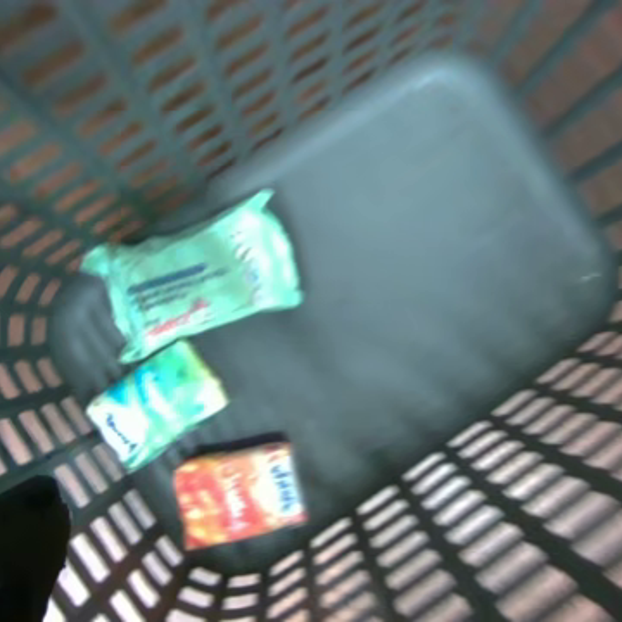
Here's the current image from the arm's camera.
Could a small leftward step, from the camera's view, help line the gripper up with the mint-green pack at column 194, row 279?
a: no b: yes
b

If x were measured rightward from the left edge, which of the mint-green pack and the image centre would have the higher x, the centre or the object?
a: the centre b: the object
a

